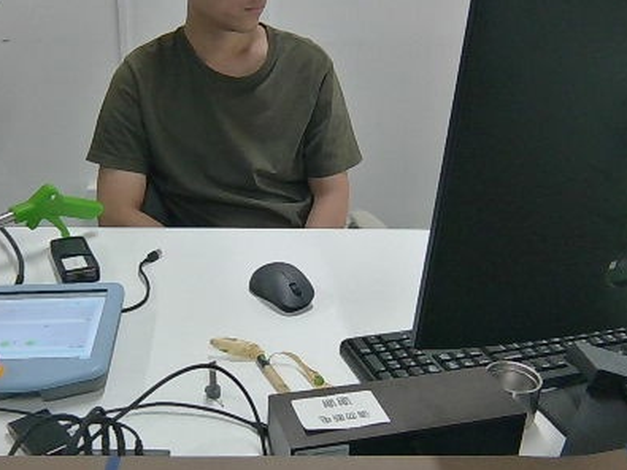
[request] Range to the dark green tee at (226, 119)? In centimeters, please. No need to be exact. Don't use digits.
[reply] One hundred thirty-eight centimetres.
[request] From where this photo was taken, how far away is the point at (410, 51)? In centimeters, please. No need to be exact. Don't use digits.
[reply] Two hundred thirty-nine centimetres.
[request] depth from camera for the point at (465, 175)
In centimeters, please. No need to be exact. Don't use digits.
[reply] Fifty-eight centimetres.
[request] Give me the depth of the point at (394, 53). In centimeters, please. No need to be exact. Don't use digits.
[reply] Two hundred thirty-eight centimetres.
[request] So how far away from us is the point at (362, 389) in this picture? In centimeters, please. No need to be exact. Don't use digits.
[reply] Seventy-one centimetres.
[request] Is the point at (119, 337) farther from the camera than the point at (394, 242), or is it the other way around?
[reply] The point at (394, 242).
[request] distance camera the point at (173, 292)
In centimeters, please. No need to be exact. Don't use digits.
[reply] One hundred centimetres.
